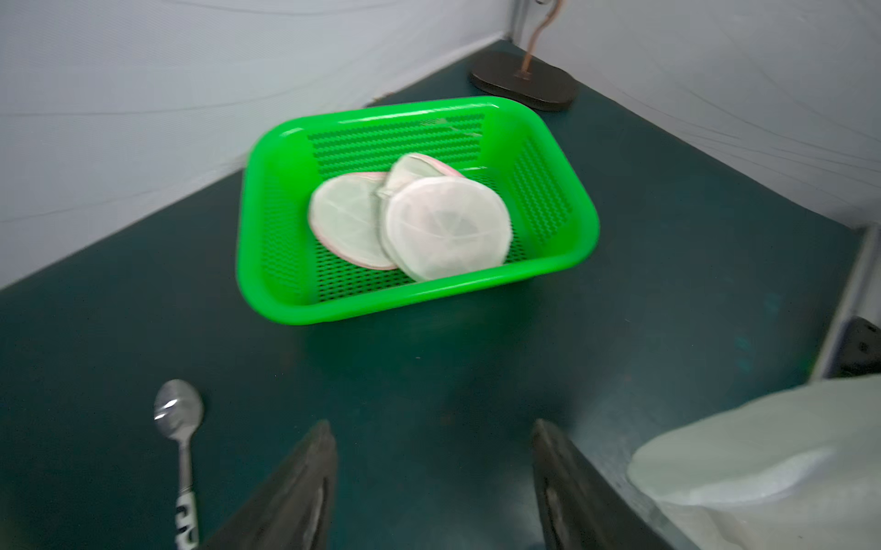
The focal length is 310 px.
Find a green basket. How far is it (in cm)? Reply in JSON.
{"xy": [487, 136], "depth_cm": 45.9}
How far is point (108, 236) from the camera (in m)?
0.402
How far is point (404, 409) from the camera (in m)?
0.323
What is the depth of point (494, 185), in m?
0.481
